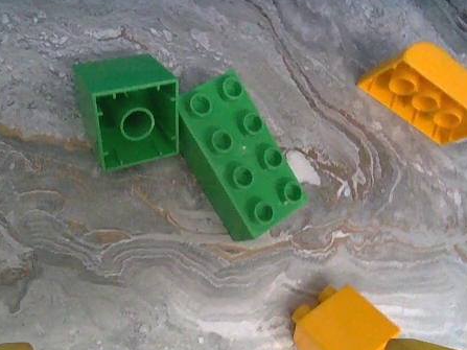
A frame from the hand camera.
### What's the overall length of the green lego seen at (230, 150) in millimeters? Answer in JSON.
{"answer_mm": 62}

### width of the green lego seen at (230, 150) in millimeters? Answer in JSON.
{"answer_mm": 35}

